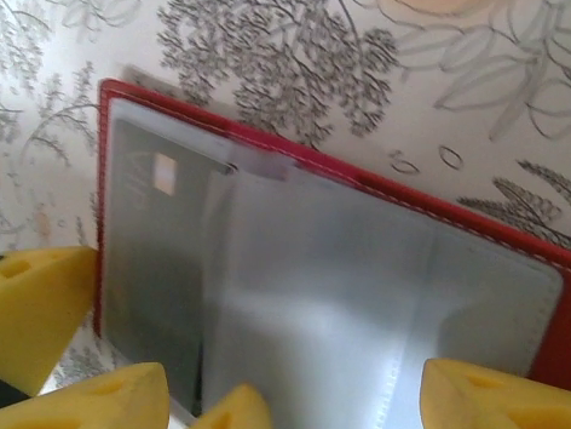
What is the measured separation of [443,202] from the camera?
96 millimetres

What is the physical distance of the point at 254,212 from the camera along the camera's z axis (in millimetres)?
120

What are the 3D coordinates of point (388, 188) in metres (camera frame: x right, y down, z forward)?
(0.022, -0.006, 0.101)

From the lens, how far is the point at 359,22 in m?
0.102

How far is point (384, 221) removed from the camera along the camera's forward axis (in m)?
0.101

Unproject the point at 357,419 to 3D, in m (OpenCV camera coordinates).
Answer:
(0.017, 0.049, 0.114)

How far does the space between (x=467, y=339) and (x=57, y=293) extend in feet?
0.491

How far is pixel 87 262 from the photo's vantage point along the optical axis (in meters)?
0.185

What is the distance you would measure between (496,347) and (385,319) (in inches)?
0.92

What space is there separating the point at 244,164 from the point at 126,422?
68mm

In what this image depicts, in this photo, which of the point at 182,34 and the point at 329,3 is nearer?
the point at 329,3

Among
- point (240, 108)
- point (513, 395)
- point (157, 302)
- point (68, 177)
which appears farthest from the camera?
point (68, 177)

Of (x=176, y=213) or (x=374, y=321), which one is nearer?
(x=374, y=321)

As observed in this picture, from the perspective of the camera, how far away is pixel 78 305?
0.188 m

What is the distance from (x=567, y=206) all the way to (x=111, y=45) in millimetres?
147

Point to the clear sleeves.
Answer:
(346, 312)

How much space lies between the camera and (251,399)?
0.393 feet

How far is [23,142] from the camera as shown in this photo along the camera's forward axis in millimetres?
221
